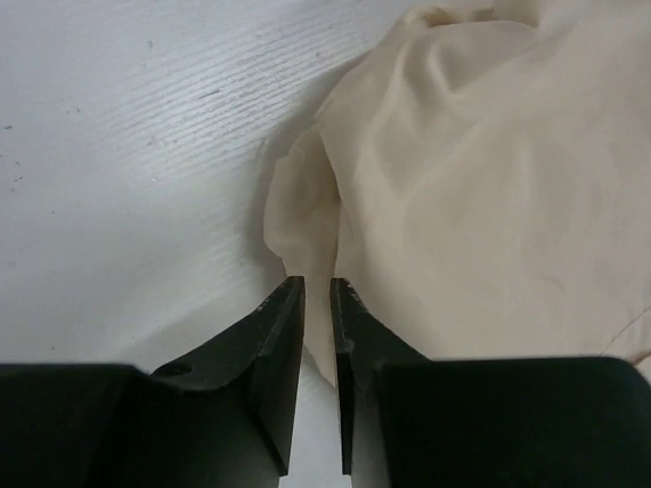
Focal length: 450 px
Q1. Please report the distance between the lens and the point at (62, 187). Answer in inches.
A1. about 6.6 inches

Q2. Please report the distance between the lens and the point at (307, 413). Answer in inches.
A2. about 8.6 inches

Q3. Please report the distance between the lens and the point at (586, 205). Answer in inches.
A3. about 10.7 inches

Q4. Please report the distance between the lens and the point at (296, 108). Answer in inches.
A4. about 8.2 inches

